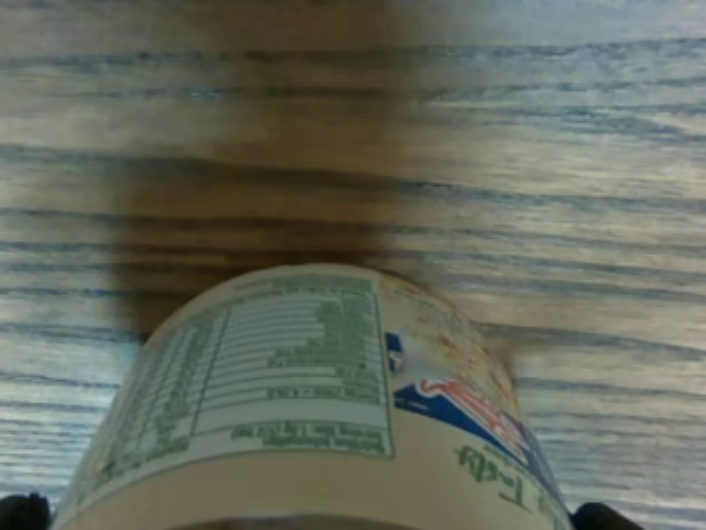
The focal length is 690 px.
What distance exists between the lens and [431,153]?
0.340 ft

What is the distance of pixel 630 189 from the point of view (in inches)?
4.20

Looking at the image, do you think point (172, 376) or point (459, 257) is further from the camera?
point (459, 257)

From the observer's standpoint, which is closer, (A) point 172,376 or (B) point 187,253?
(A) point 172,376

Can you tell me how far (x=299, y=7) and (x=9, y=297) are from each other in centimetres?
6.6

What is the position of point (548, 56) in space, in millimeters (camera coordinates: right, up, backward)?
(27, 29, -99)

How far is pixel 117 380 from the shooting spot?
0.12 meters

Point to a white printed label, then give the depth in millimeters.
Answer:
[274, 380], 79 millimeters

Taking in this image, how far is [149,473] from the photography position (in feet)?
0.23

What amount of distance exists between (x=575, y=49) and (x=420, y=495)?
0.218ft

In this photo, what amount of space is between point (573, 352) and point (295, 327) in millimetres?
53

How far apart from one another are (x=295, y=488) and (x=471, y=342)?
1.97 inches

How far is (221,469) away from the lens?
66 mm

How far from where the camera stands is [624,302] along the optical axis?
0.11 m

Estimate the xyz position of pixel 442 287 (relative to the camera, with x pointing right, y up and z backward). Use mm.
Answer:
(14, -4, -112)

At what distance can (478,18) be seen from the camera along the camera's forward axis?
9.7cm

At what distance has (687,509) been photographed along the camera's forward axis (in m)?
0.13
